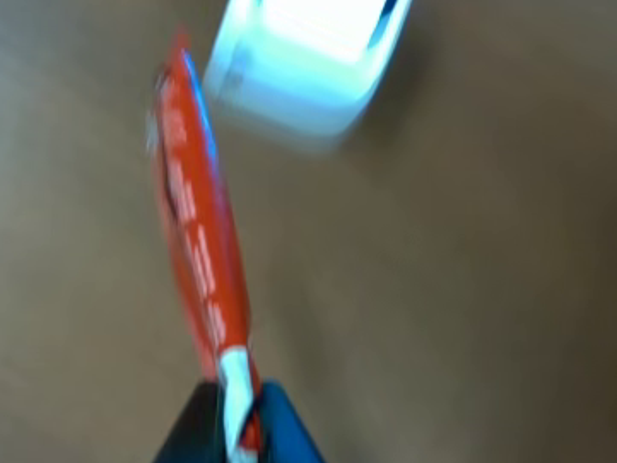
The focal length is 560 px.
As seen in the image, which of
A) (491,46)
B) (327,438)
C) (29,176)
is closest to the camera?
(29,176)

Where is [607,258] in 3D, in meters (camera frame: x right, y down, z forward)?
(0.200, 0.018, 0.402)

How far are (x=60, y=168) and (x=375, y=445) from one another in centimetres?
23.0

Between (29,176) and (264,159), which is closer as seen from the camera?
(29,176)

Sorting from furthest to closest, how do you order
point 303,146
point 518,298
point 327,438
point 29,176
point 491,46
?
point 491,46 > point 518,298 > point 303,146 > point 327,438 > point 29,176

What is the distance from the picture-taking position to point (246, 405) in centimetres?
8.0

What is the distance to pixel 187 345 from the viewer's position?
0.955 feet

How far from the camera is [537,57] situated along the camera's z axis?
0.42 meters

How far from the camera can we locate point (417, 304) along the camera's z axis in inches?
13.55

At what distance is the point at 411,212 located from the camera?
1.168ft

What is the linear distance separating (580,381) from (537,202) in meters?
0.12

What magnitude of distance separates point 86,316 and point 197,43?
0.17 meters

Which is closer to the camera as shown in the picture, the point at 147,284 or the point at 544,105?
the point at 147,284

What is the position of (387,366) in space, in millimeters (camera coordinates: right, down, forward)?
(44, 77, 329)

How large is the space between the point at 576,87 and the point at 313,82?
238 millimetres

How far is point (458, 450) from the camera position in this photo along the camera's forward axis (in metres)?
0.33

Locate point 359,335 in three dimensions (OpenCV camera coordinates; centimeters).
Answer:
(2.8, 5.9, 32.7)

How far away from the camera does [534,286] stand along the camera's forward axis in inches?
14.83

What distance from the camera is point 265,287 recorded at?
313 mm

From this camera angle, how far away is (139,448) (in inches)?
10.74

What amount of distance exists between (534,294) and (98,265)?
270 millimetres

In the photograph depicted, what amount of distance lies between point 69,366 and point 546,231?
0.31 m

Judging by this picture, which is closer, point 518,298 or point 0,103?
point 0,103
